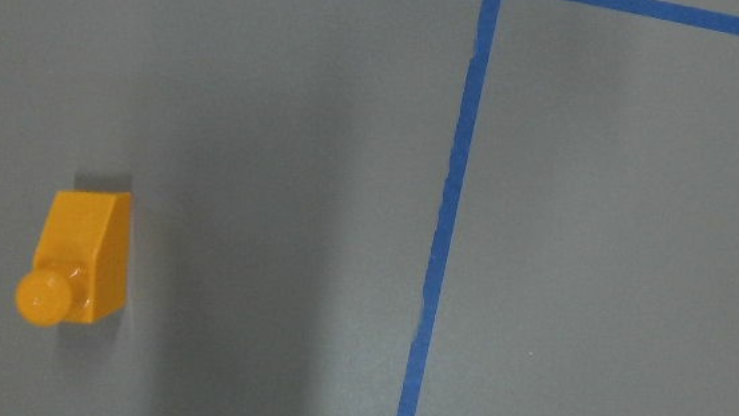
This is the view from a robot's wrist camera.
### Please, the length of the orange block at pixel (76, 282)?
66 mm

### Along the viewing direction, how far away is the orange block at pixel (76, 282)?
297 mm

